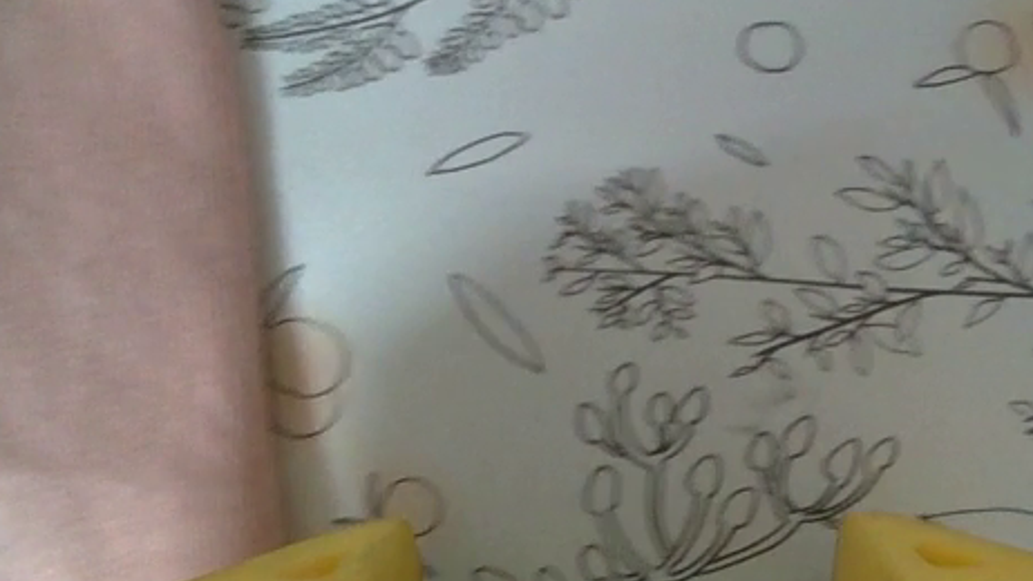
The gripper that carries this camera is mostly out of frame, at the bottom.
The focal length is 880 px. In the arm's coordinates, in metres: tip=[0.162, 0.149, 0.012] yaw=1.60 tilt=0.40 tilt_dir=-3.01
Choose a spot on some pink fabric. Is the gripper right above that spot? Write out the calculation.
Pink fabric: pixel (86, 450)
Going straight down, the gripper lands at: (628, 547)
Offset right in the image ≈ -0.059 m
Offset up in the image ≈ 0.012 m
Image right, in the arm's axes = (cos(yaw), sin(yaw)) = (cos(1.60), sin(1.60)) = (-0.029, 1.000)
Image up, in the arm's axes = (-sin(yaw), cos(yaw)) = (-1.000, -0.029)
Move = offset right × image right + offset up × image up = -0.059 × (-0.029, 1.000) + 0.012 × (-1.000, -0.029) = (-0.010, -0.059) m
Goal = tip + move = (0.162, 0.149) + (-0.010, -0.059) = (0.152, 0.090) m
Length of the move = √((-0.010)² + (-0.059)²) = 0.060 m
Lined up (within 0.02 m)? 0.060 ≥ 0.02, so no
